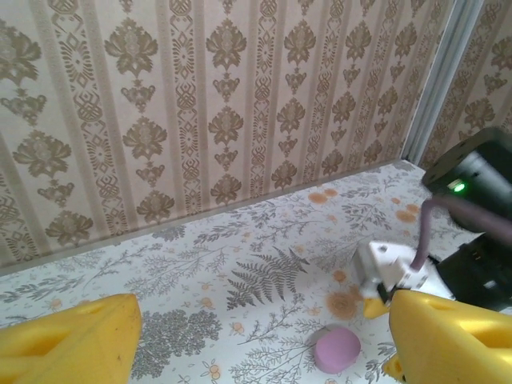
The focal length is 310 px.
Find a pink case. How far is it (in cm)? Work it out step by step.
Position in the image: (336, 349)
Edge pixels: (316, 364), (357, 336)
Span in the image = √((357 − 316)² + (364 − 336)²) = 50 px
Physical span ≈ 6.2 cm
Distance from the camera = focal length × physical span / span in the image = 310 × 6.2 / 50 = 38.4 cm
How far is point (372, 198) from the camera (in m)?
0.682
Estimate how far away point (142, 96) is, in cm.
46.5
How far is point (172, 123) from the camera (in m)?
0.510
